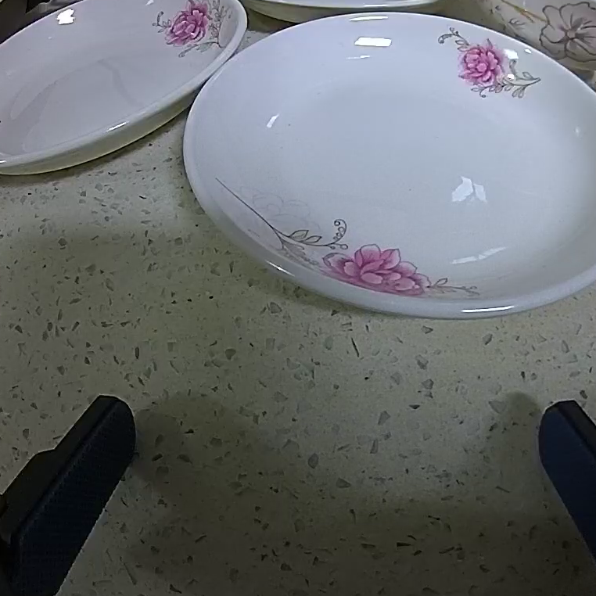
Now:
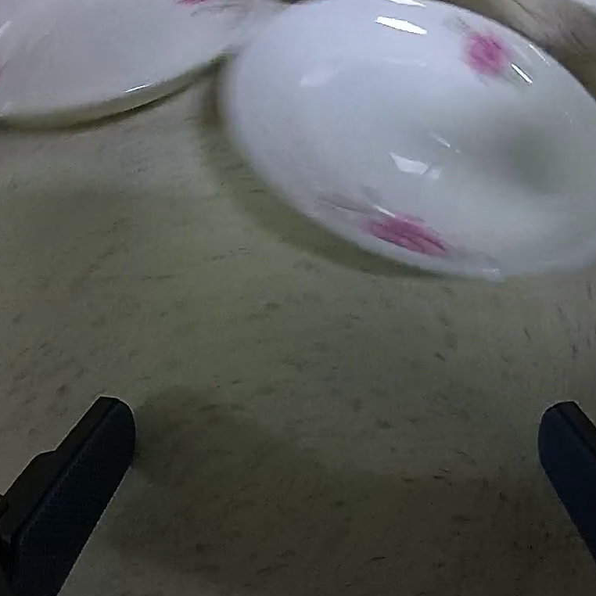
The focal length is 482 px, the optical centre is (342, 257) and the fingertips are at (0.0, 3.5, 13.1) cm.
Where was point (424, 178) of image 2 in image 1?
[404, 207]
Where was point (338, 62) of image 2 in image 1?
[309, 90]
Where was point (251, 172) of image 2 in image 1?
[209, 214]
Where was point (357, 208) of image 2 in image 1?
[325, 245]
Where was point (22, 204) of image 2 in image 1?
[8, 250]
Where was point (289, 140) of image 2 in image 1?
[255, 176]
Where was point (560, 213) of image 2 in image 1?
[565, 235]
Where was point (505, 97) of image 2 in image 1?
[503, 110]
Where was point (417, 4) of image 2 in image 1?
[403, 20]
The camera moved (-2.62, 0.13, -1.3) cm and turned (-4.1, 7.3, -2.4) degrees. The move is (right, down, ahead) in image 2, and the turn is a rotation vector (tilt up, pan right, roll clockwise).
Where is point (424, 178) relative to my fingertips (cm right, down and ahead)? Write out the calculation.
In image 1: (404, 207)
Lens distortion: small
With the camera's turn undone = (404, 207) rotated by (4.1, -7.3, 2.4) degrees = (345, 174)
Parallax in x = 345 - 424 = -79 px
Pixels from centre = 345 - 342 = 3 px
Depth = (focal length * move right - pixels from centre * move ahead) / parallax = (482 * (-2.62) - 3 * (-1.3)) / (-79) = (-1262.84 - (-3.9)) / (-79) = -1258.94 / (-79) = 15.9 cm
Right of the camera = (x - centre x) * depth / focal length = (424 - 342) * 15.9 / 482 = 2.7 cm
Down from the camera = (y - centre y) * depth / focal length = (178 - 257) * 15.9 / 482 = -2.6 cm
From the fingertips = (right, down, depth) - fingertips = (2.7, -2.6, 15.9) - (0.0, 3.5, 13.1) = (2.7, -6.1, 2.8) cm
Would the fingertips close on that exact spot? no
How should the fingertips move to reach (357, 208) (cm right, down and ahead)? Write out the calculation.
In image 1: (325, 245)
Lens distortion: small
With the camera's turn undone = (325, 245) rotated by (4.1, -7.3, 2.4) degrees = (264, 208)
Parallax in x = 264 - 357 = -93 px
Pixels from centre = 264 - 342 = -78 px
Depth = (focal length * move right - pixels from centre * move ahead) / parallax = (482 * (-2.62) - (-78) * (-1.3)) / (-93) = (-1262.84 - 101.4) / (-93) = -1364.24 / (-93) = 14.7 cm
Right of the camera = (x - centre x) * depth / focal length = (357 - 342) * 14.7 / 482 = 0.5 cm
Down from the camera = (y - centre y) * depth / focal length = (208 - 257) * 14.7 / 482 = -1.5 cm
From the fingertips = (right, down, depth) - fingertips = (0.5, -1.5, 14.7) - (0.0, 3.5, 13.1) = (0.5, -5.0, 1.6) cm
Would the fingertips close on that exact spot? no
